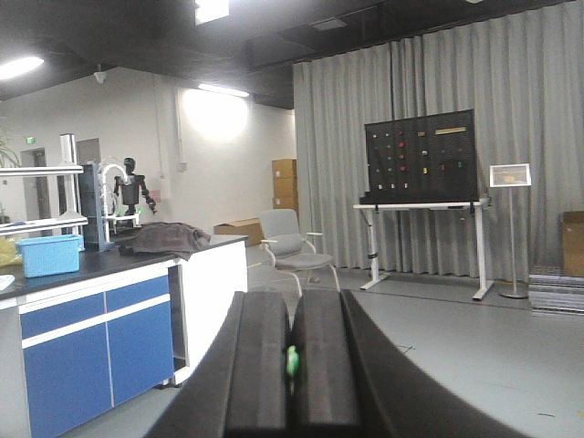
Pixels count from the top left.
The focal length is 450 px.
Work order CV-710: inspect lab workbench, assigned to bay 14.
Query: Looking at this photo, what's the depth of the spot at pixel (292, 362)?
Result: about 9 cm
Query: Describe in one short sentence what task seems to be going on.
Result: The gripper seems to be holding a small green object between its fingers.
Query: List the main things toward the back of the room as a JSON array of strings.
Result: ["chair", "cardboard boxes", "black pegboard", "white-legged table", "curtain", "sign on a stand"]
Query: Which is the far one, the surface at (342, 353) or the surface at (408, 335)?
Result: the surface at (408, 335)
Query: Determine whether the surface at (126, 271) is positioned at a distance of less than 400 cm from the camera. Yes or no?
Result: yes
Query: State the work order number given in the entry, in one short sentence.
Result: The work order number is CV-710.
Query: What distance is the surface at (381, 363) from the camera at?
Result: about 8 cm
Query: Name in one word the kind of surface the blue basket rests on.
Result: Counter
